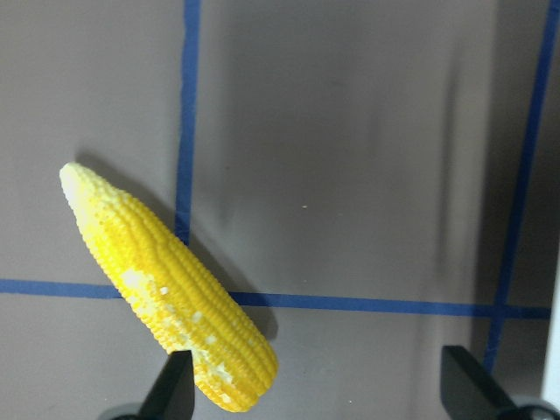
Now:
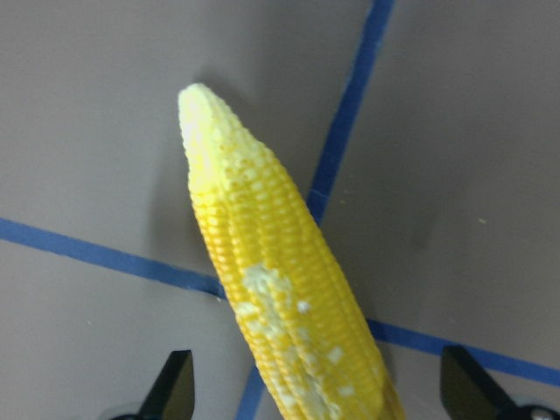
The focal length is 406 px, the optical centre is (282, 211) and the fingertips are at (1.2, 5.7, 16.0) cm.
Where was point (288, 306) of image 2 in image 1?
[155, 292]
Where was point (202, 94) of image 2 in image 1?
[73, 169]
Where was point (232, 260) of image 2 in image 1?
[112, 271]
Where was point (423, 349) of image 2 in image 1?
[291, 305]
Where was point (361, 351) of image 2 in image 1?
[219, 312]
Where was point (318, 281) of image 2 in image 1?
[174, 272]
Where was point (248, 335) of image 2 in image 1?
[140, 318]
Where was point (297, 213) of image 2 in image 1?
[152, 232]
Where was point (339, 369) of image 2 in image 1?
[202, 326]
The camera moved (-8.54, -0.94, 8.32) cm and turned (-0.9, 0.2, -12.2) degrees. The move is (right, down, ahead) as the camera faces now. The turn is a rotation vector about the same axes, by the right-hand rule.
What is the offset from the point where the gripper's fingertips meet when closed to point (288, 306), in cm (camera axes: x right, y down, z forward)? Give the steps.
Same point in image 1: (155, 292)
Lens distortion: small
Corrected for the turn = (155, 292) rotated by (0.9, -0.2, 12.2) degrees = (140, 257)
Shift in x = 140 − 288 = -148 px
Pixels from centre = 140 − 282 = -142 px
Depth = (focal length × move right − pixels from centre × move ahead) / shift = (406 × (-8.54) − (-142) × 8.32) / (-148) = (-3467.24 − (-1181.44)) / (-148) = -2285.8 / (-148) = 15.4 cm
Right of the camera = (x − centre x) × depth / focal length = (288 − 282) × 15.4 / 406 = 0.2 cm
Down from the camera = (y − centre y) × depth / focal length = (306 − 211) × 15.4 / 406 = 3.6 cm
Offset = (right, down, depth) − fingertips = (0.2, 3.6, 15.4) − (1.2, 5.7, 16.0) = (-1.0, -2.1, -0.6) cm
Between the fingers? no
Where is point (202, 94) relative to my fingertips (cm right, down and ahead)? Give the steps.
Same point in image 1: (73, 169)
Lens distortion: small
Corrected for the turn = (73, 169) rotated by (0.9, -0.2, 12.2) degrees = (85, 119)
Shift in x = 85 − 202 = -117 px
Pixels from centre = 85 − 282 = -197 px
Depth = (focal length × move right − pixels from centre × move ahead) / shift = (406 × (-8.54) − (-197) × 8.32) / (-117) = (-3467.24 − (-1639.04)) / (-117) = -1828.2 / (-117) = 15.6 cm
Right of the camera = (x − centre x) × depth / focal length = (202 − 282) × 15.6 / 406 = -3.1 cm
Down from the camera = (y − centre y) × depth / focal length = (94 − 211) × 15.6 / 406 = -4.5 cm
Offset = (right, down, depth) − fingertips = (-3.1, -4.5, 15.6) − (1.2, 5.7, 16.0) = (-4.3, -10.2, -0.4) cm
Between the fingers? no
